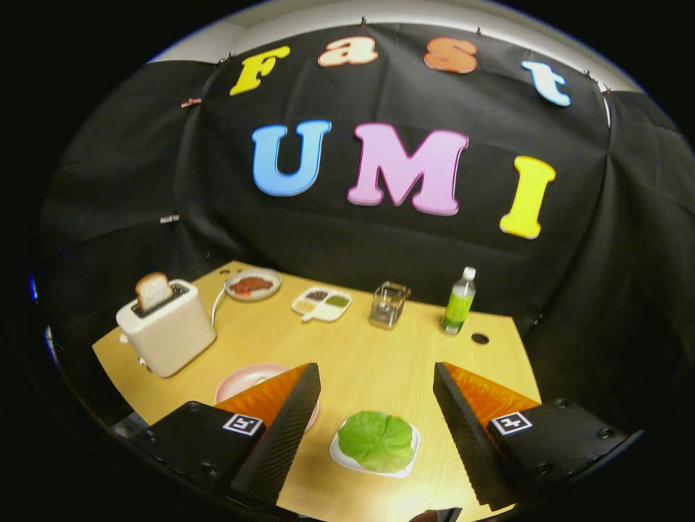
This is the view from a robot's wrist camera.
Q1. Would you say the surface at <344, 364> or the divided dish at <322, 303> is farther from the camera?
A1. The divided dish at <322, 303>

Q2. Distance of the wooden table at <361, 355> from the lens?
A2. About 50.8 cm

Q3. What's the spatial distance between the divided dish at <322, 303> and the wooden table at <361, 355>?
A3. About 24.6 cm

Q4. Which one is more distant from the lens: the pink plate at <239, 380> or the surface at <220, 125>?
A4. The surface at <220, 125>

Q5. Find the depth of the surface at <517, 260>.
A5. About 65.3 cm

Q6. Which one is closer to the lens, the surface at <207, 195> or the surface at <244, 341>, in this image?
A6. The surface at <244, 341>

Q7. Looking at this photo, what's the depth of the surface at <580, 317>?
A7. About 51.6 cm

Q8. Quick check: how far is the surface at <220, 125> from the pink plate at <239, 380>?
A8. About 111.4 cm

